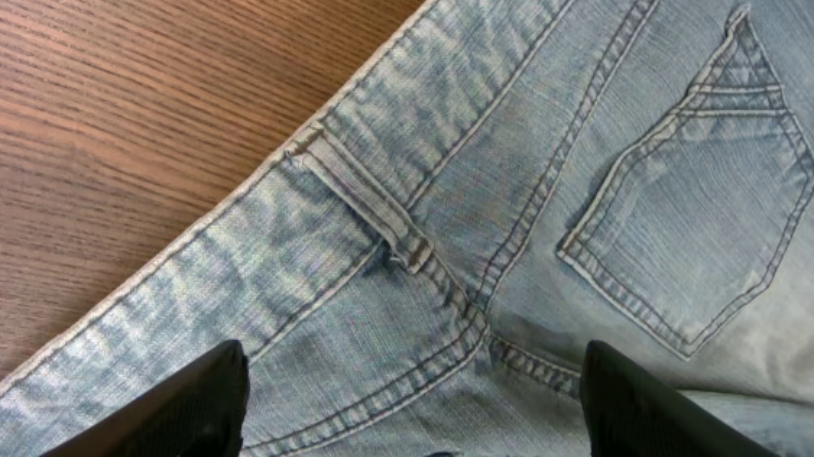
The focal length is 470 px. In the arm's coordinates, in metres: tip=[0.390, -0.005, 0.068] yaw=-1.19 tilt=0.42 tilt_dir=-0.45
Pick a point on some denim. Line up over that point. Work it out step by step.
Denim: at (583, 172)
Where the gripper would land: (349, 254)
Gap right in the image ≈ 0.100 m
Gap up in the image ≈ 0.026 m
Image right, in the arm's axes = (cos(yaw), sin(yaw)) = (cos(-1.19), sin(-1.19)) = (0.372, -0.928)
Image up, in the arm's axes = (-sin(yaw), cos(yaw)) = (0.928, 0.372)
Move = gap right × image right + gap up × image up = 0.100 × (0.372, -0.928) + 0.026 × (0.928, 0.372) = (0.061, -0.083) m
Goal = tip + move = (0.390, -0.005) + (0.061, -0.083) = (0.451, -0.088) m
Length of the move = √(0.061² + (-0.083)²) = 0.103 m
Lined up already (within 0.02 m)? 0.103 ≥ 0.02, so no
